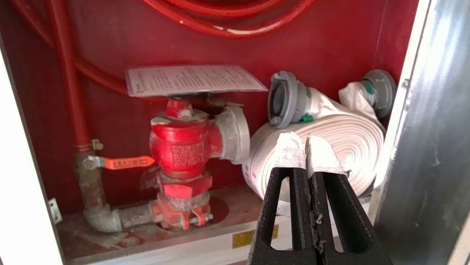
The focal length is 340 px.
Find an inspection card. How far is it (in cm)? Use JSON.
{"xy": [195, 79], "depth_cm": 53.4}
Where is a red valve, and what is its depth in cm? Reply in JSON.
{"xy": [182, 145], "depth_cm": 55.5}
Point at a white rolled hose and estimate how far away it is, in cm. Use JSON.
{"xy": [351, 145], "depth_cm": 70.7}
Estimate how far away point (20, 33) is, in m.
0.49
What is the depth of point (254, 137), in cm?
71.1
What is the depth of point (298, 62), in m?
0.72
